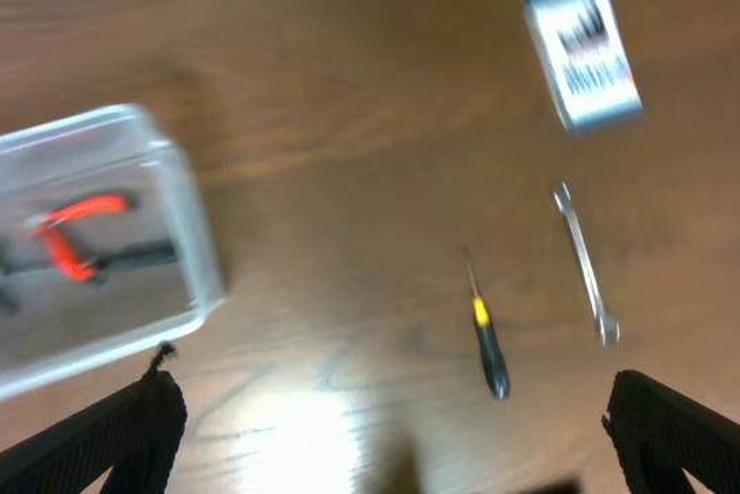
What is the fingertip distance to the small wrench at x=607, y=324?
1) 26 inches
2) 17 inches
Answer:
2
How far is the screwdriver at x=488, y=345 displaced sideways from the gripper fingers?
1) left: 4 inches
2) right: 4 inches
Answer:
2
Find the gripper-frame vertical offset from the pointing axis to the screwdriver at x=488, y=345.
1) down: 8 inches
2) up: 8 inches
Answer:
1
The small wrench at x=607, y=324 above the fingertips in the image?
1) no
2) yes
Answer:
2
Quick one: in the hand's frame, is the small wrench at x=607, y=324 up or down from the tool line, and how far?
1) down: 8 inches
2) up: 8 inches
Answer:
1
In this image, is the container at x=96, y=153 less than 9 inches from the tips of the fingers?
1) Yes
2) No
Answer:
2
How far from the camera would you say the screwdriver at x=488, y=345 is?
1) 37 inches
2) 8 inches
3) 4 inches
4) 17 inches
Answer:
4
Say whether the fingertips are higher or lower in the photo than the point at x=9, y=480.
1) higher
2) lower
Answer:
1
